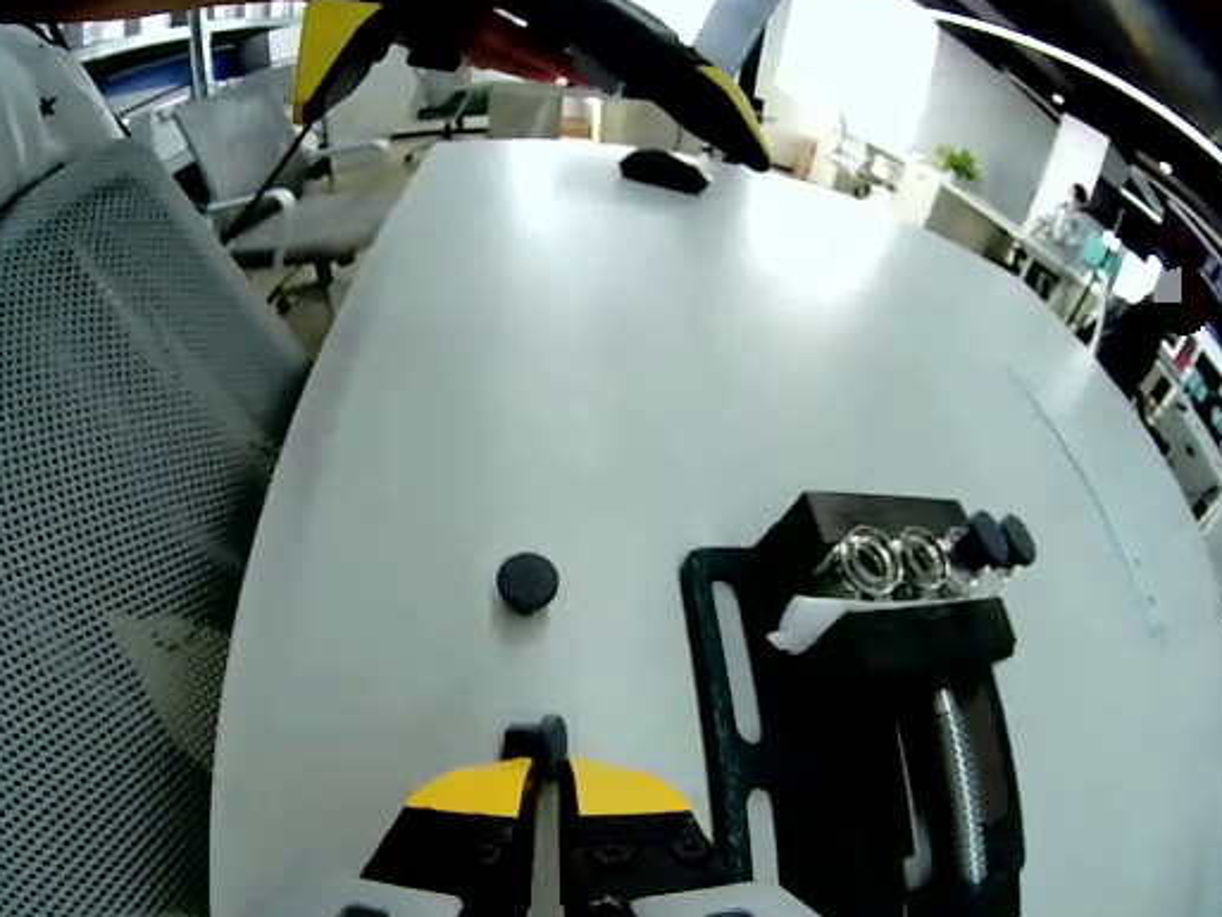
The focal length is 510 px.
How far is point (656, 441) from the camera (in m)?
0.208
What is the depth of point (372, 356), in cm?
23.5
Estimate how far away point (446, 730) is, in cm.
13.8
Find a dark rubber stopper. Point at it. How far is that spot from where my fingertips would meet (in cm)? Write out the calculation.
Where the fingertips would meet: at (551, 754), depth ≈ 12.5 cm
Dark rubber stopper: at (525, 579), depth ≈ 15.1 cm
Ahead = object depth - fingertip depth = 15.1 - 12.5 = 2.6 cm
Right of the fingertips ≈ -0.7 cm
Down from the fingertips ≈ -4.5 cm
Straight-line distance = sqrt(ahead^2 + right^2 + down^2) = sqrt(2.6^2 + (-0.7)^2 + (-4.5)^2) = 5.2 cm
